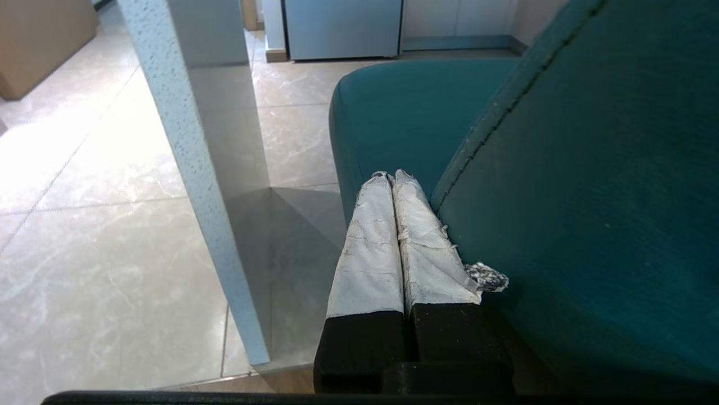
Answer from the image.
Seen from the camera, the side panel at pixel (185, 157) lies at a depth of 16.9 inches.
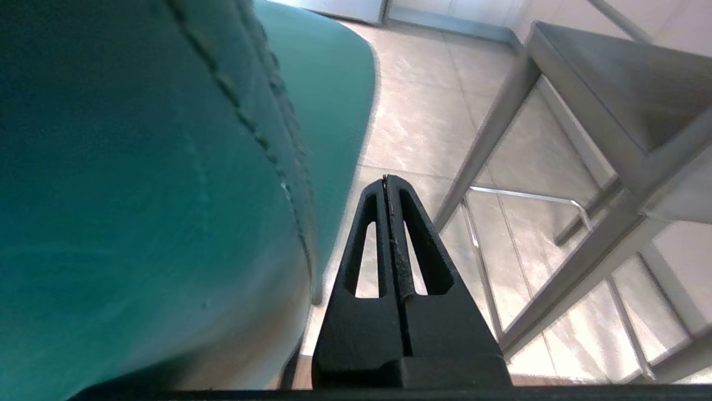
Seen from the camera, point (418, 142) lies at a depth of 52.4 inches.
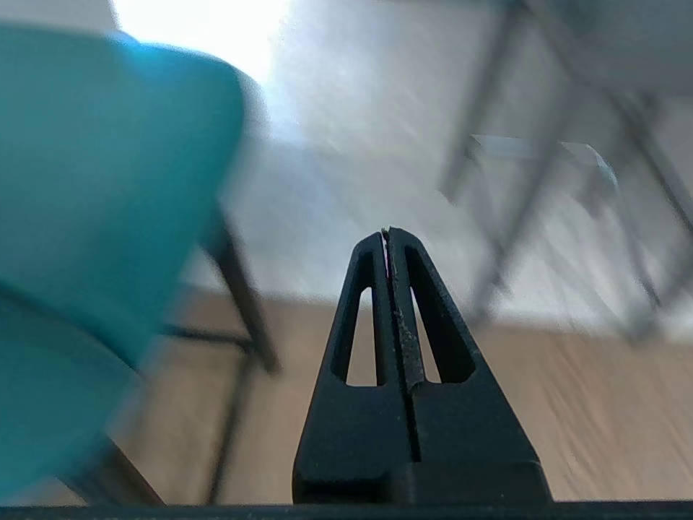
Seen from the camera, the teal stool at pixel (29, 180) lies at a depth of 11.3 inches.
